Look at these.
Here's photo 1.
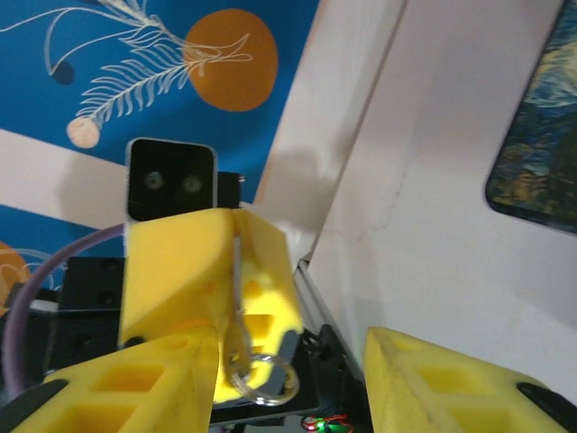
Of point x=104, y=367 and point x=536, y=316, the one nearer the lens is point x=104, y=367.
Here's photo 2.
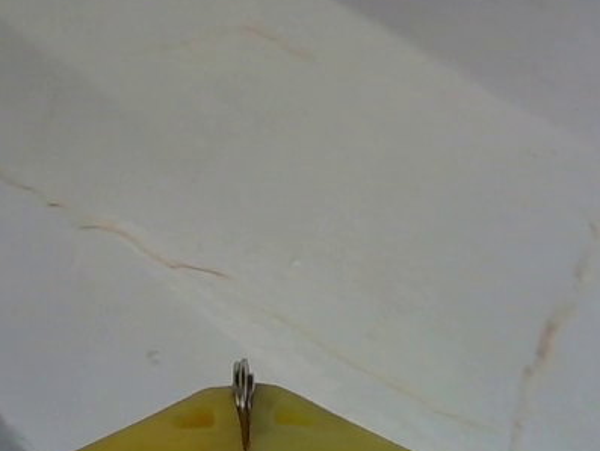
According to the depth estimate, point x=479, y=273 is 14.2 centimetres from the camera.
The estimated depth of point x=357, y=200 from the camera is 14.9 centimetres.
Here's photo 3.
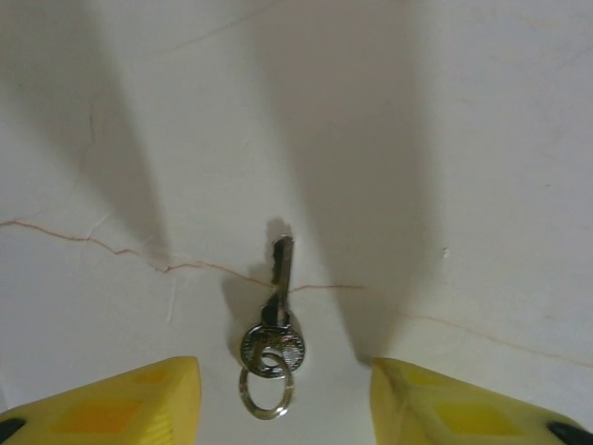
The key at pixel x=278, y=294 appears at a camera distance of 9.7 centimetres.
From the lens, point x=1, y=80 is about 10.1 centimetres away.
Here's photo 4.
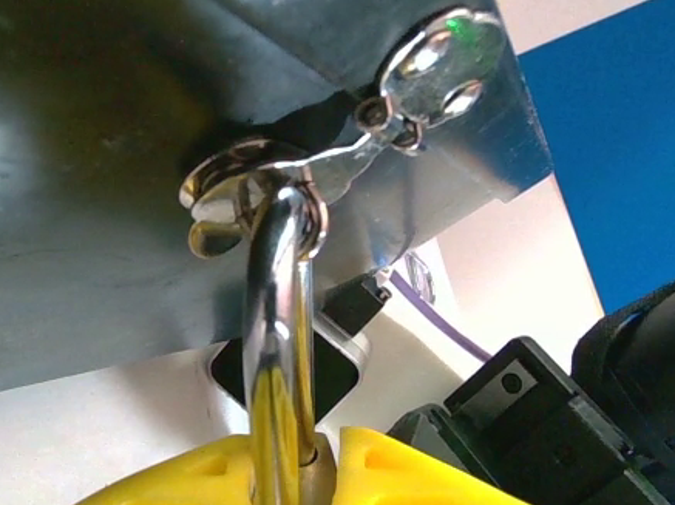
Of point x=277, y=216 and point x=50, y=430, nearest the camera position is point x=277, y=216.
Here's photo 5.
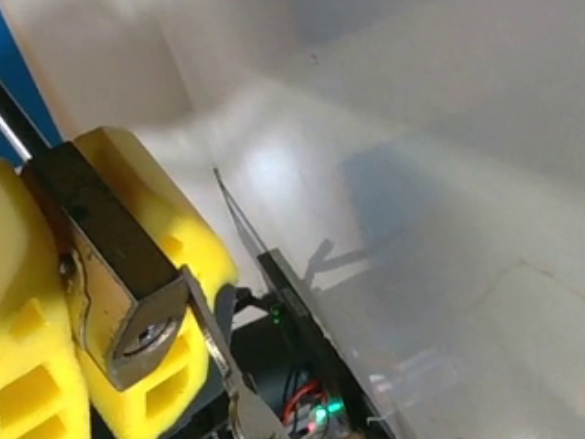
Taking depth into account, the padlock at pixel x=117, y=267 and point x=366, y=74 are 7.0 centimetres apart.
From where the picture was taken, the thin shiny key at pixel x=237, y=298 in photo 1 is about 8.4 centimetres away.
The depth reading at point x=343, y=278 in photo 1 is 51.2 centimetres.
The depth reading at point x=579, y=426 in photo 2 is 13.8 centimetres.
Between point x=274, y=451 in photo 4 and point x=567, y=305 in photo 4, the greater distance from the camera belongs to point x=567, y=305 in photo 4.
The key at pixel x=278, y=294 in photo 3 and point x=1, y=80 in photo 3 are 8.8 centimetres apart.
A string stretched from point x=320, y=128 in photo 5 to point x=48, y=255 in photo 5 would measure 11.4 centimetres.
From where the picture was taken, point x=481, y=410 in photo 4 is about 19.0 centimetres away.
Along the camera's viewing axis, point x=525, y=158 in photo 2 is 13.9 centimetres out.
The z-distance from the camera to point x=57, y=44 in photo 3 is 9.8 centimetres.
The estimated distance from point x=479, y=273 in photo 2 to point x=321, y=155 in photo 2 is 4.7 centimetres.
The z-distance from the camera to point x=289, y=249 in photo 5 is 39.1 centimetres.
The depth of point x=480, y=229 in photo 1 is 29.1 centimetres.
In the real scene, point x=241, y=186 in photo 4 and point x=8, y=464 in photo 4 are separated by 9.8 centimetres, point to point.
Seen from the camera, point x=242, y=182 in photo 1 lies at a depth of 65.5 centimetres.
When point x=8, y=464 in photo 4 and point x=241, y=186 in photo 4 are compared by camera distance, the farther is point x=8, y=464 in photo 4.
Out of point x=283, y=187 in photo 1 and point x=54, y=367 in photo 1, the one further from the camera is point x=283, y=187 in photo 1.
